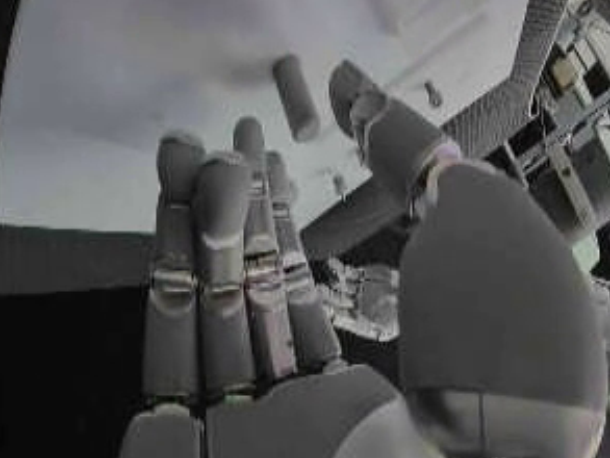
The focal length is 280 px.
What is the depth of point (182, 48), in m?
0.107
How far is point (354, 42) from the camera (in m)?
0.169
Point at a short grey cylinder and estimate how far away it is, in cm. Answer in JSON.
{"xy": [298, 105], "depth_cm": 13.2}
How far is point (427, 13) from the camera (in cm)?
17.1
